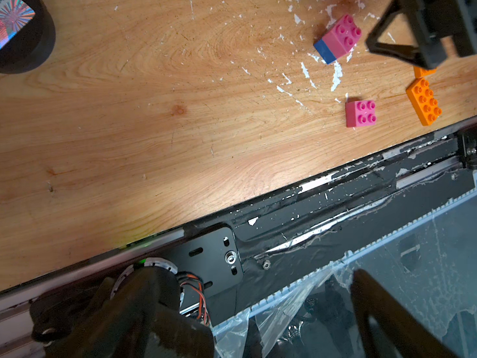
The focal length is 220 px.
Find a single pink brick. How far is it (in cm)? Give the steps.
Location: (360, 113)
Endpoints: (359, 100), (361, 126)
Apparent size = √((361 − 359)² + (126 − 100)²) = 26 px
Actual size ≈ 3.2 cm
Depth = focal length × actual size ÷ apparent size = 220 × 3.2 ÷ 26 = 27.1 cm
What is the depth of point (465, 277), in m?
0.388
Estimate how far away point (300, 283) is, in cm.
29.3
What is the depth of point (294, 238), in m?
0.288
